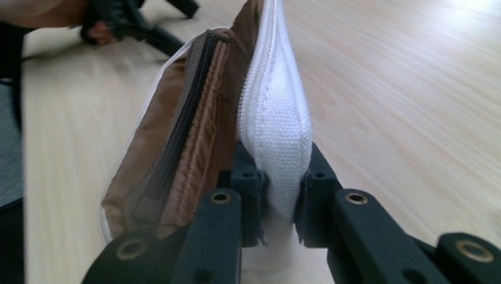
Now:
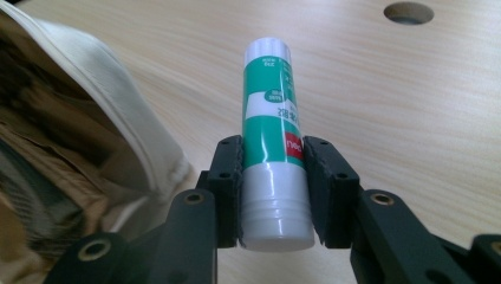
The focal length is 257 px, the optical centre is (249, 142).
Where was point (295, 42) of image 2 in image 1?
out of view
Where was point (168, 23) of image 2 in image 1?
[381, 32]
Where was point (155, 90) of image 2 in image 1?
[376, 106]
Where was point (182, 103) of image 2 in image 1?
[412, 133]
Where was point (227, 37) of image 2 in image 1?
[460, 68]
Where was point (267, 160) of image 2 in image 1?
out of view
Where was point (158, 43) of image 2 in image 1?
[373, 52]
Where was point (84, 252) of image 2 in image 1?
on the gripper
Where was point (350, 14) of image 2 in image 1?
out of view
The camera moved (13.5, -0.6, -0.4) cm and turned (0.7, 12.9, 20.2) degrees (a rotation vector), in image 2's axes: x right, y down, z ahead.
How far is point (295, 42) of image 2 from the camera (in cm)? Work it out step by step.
In image 1: out of view, so can't triangulate
Depth by eye ≈ 27.2 cm
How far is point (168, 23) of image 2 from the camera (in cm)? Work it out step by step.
In image 1: (381, 32)
Lens distortion: small
Without the rotation = (381, 32) rotated by (-0.7, -12.9, -20.2) degrees = (274, 16)
Parallax in x = 274 − 168 = 106 px
Pixels from centre = 274 − 249 = 25 px
Depth = (focal length × move right − pixels from centre × move ahead) ÷ parallax = (257 × 13.5 − 25 × (-0.4)) ÷ 106 = (3469.5 − (-10)) ÷ 106 = 3479.5 ÷ 106 = 32.8 cm
